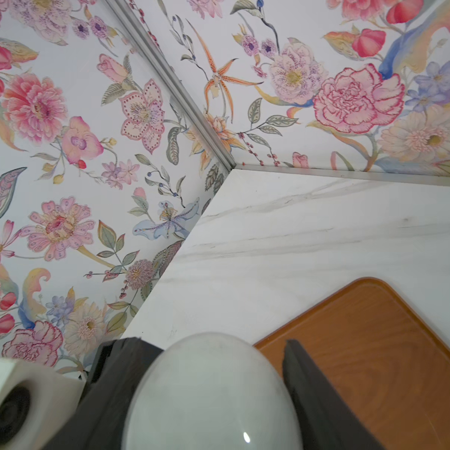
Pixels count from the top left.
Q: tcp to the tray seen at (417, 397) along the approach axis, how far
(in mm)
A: about 123 millimeters
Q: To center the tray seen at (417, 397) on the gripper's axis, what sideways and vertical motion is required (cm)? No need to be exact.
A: right 25 centimeters and down 24 centimeters
